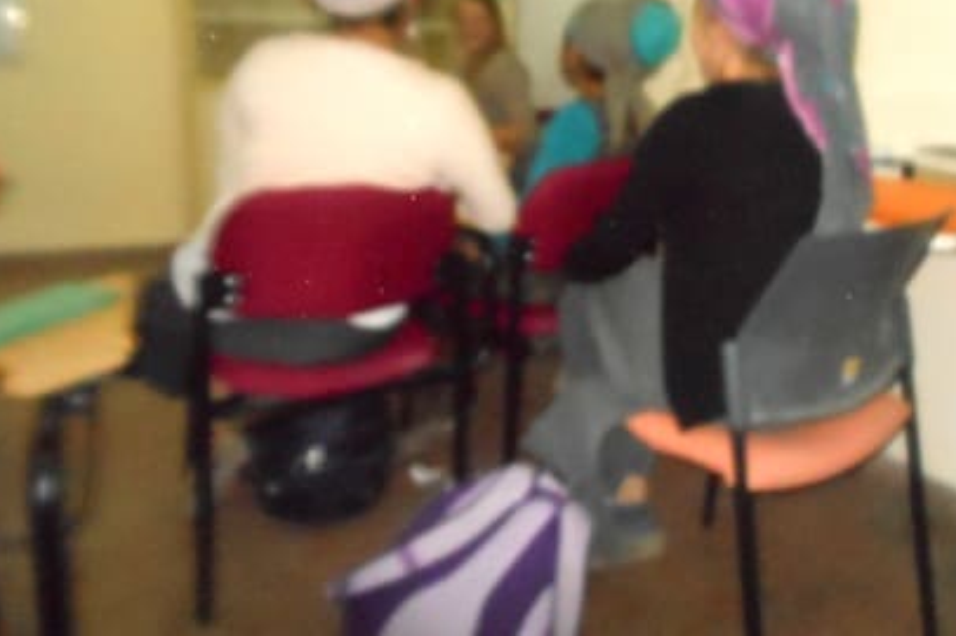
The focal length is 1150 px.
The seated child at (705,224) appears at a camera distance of 173.9 centimeters.
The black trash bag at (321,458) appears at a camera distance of 225.2 centimeters.
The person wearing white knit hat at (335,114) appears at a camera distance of 192.1 centimeters.
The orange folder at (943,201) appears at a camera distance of 198.6 centimeters.
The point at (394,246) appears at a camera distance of 189.8 centimeters.
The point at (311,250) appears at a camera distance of 182.8 centimeters.
